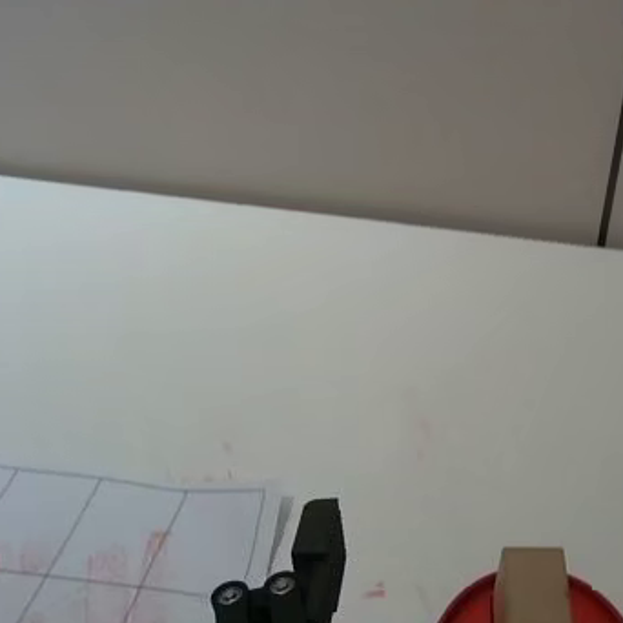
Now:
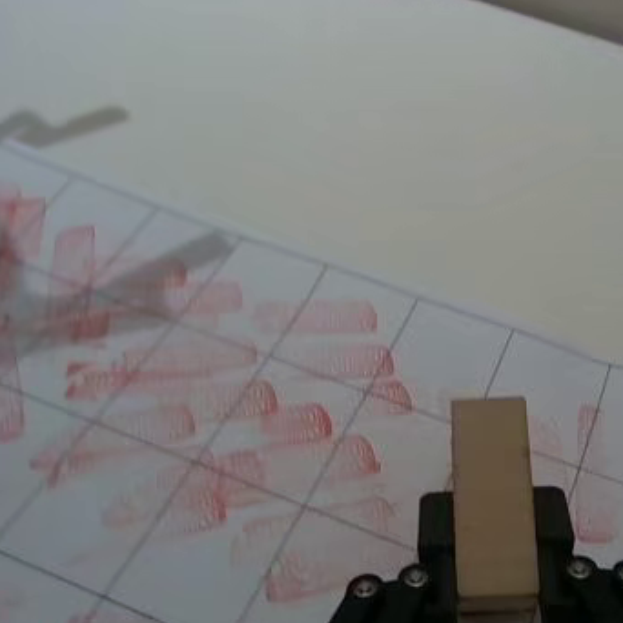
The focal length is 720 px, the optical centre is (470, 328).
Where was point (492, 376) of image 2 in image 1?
[75, 524]
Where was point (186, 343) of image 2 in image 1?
out of view
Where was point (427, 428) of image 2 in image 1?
[5, 584]
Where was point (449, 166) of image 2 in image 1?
[67, 347]
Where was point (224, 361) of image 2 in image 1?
out of view
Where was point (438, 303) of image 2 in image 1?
[35, 470]
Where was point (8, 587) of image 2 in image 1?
out of view
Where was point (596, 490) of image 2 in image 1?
[153, 603]
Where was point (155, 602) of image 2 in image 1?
out of view
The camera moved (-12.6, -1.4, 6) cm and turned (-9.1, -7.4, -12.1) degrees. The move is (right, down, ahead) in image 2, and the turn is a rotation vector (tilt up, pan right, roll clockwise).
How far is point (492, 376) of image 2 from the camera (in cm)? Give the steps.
Same point in image 1: (75, 524)
Lens distortion: small
With the camera's turn undone = (75, 524) rotated by (9.1, 7.4, 12.1) degrees = (177, 328)
Disparity in x = 177 - 492 = -315 px
Pixels from centre = 177 - 470 = -293 px
Depth = (focal length * move right - pixels from centre * move ahead) / disparity = (720 * (-12.6) - (-293) * 6) / (-315) = (-9072 - (-1758)) / (-315) = -7314 / (-315) = 23.2 cm
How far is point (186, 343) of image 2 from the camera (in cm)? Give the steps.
Same point in image 1: out of view, so can't triangulate
Depth by eye ≈ 22.3 cm
